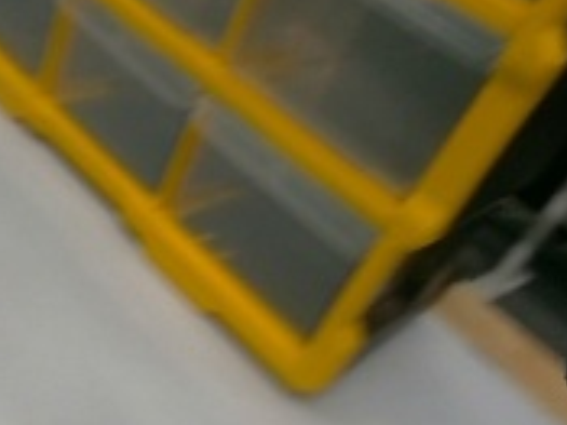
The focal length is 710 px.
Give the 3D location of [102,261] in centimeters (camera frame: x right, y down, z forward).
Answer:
(-10.2, 2.7, 38.5)

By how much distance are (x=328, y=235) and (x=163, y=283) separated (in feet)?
0.372

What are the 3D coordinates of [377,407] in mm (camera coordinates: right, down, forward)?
(50, 106, 390)

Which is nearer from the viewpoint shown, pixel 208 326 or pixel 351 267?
pixel 351 267

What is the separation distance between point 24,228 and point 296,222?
0.501 feet

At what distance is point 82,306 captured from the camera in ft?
1.158

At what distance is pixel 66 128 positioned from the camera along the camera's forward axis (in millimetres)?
430

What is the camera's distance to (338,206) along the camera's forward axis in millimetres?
326

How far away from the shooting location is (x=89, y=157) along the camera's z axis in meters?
0.419

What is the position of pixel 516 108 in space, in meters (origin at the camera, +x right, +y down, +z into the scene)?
(0.084, -0.038, 0.270)

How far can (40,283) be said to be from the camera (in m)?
0.352

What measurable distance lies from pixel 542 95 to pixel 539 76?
0.013 meters

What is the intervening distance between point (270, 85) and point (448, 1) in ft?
0.307

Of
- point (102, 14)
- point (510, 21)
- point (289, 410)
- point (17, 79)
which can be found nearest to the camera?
point (510, 21)

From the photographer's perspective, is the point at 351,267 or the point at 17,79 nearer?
the point at 351,267

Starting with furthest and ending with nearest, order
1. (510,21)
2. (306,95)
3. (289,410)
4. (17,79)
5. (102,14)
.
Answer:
(17,79), (102,14), (289,410), (306,95), (510,21)

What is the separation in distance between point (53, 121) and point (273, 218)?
0.558ft

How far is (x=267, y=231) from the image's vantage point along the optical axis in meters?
0.360

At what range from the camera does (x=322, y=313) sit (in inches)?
13.77

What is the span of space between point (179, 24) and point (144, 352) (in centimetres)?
17.0

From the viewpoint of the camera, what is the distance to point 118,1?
381 millimetres

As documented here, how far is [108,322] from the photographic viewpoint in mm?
352

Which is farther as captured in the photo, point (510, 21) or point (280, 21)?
point (280, 21)
